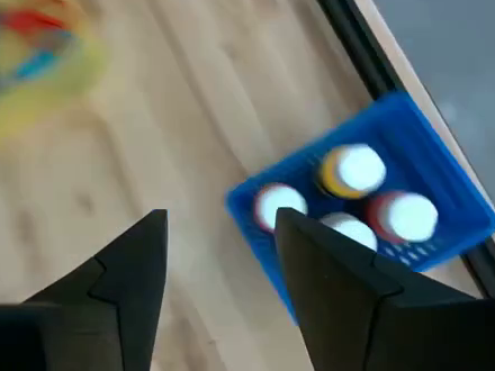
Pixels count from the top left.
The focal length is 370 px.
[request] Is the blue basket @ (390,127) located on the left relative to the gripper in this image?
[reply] Nope
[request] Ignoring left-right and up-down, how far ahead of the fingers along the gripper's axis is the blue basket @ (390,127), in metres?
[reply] 0.189 metres
